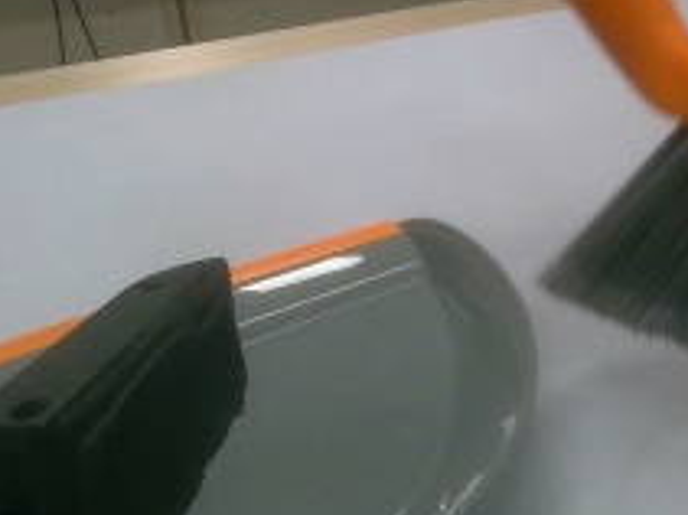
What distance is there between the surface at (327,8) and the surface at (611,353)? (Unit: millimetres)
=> 1478 millimetres
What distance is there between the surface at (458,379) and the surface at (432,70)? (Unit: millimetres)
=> 249 millimetres
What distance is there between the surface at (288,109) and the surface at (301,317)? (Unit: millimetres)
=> 169 millimetres
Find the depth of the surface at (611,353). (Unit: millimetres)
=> 231 millimetres
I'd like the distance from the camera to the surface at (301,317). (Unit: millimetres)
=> 252 millimetres
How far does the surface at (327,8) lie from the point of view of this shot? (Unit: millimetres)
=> 1583 millimetres
